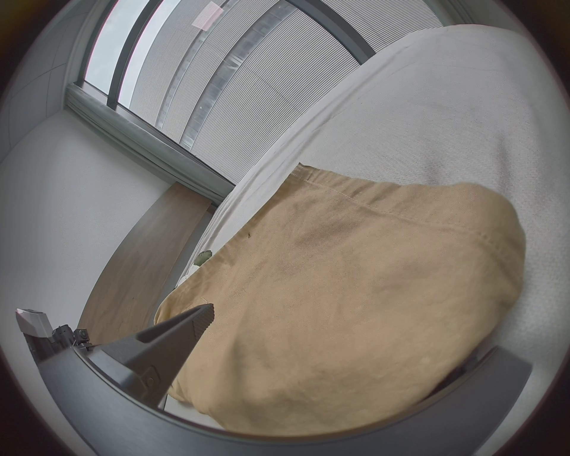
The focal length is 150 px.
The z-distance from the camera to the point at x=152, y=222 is 889 millimetres.
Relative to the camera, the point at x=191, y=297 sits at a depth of 243 millimetres.
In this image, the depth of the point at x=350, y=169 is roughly 128 millimetres.
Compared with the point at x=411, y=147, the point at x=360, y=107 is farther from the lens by 97 millimetres.
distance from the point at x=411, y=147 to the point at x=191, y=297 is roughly 358 millimetres
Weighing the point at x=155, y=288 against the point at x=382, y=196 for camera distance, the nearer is the point at x=382, y=196.
